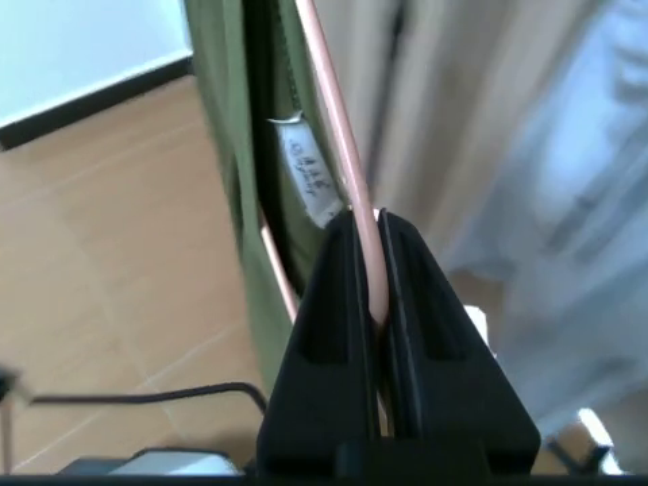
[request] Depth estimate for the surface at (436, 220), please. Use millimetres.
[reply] That's 1111 mm.
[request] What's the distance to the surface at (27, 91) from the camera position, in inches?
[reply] Depth: 63.2 in.
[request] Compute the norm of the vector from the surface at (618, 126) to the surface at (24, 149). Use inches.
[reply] It's about 72.7 in.
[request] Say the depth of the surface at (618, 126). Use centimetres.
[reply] The surface at (618, 126) sits about 36.3 cm away.
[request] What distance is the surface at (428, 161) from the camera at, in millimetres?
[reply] The depth is 1010 mm.
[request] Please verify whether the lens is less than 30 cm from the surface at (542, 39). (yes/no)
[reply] no
